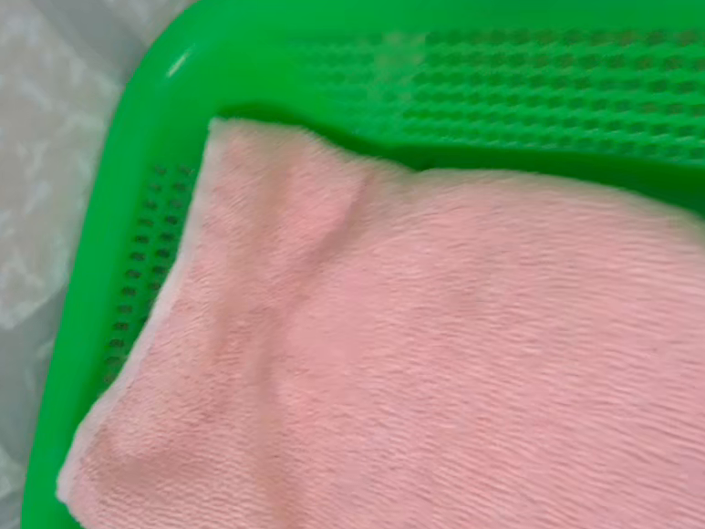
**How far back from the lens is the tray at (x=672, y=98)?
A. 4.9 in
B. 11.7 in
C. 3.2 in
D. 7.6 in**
D.

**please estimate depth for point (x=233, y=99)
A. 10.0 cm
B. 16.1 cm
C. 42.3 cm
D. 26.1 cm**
D.

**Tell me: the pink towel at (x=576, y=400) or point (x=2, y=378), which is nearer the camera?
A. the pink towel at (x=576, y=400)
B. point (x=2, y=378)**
A.

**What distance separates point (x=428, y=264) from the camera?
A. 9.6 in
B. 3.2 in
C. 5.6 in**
A.

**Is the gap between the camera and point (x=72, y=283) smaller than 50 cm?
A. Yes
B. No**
A.

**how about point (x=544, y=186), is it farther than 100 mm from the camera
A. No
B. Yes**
B.

